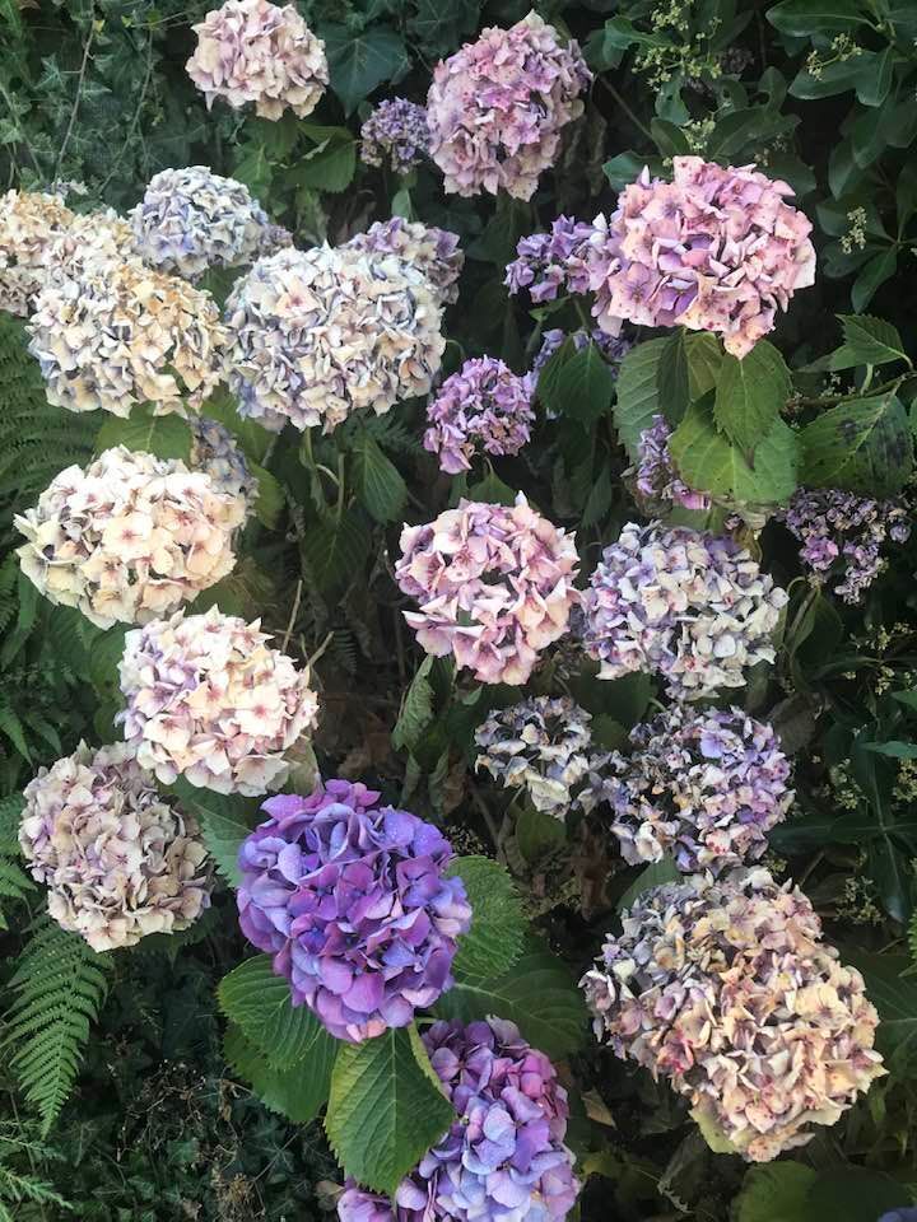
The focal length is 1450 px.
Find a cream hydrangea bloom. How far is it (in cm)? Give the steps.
Position in the image: (127, 537)
Endpoints: (18, 553), (242, 519)
Apparent size = sqrt((242 - 18)^2 + (553 - 519)^2) = 227 px
Physical size ≈ 16.5 cm
Distance from the camera = focal length * physical size / apparent size = 1450 * 16.5 / 227 = 105.4 cm
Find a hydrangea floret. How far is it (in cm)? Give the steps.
Position in the image: (739, 1008)
Endpoints: (632, 909), (846, 1108)
Apparent size = sqrt((846 - 632)^2 + (1108 - 909)^2) = 292 px
Physical size ≈ 20.0 cm
Distance from the camera = focal length * physical size / apparent size = 1450 * 20.0 / 292 = 99.3 cm
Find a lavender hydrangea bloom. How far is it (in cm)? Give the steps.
Position in the image: (352, 908)
Endpoints: (293, 796), (410, 1020)
Apparent size = sqrt((410 - 293)^2 + (1020 - 796)^2) = 253 px
Physical size ≈ 16.0 cm
Distance from the camera = focal length * physical size / apparent size = 1450 * 16.0 / 253 = 91.7 cm
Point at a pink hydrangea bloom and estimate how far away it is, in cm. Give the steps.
Position in the image: (701, 253)
Endpoints: (591, 264), (810, 243)
Apparent size = sqrt((810 - 591)^2 + (264 - 243)^2) = 220 px
Physical size ≈ 14.8 cm
Distance from the camera = focal length * physical size / apparent size = 1450 * 14.8 / 220 = 97.5 cm
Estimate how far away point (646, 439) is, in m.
1.125
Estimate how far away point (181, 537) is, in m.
1.055
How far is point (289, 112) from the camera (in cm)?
140.3
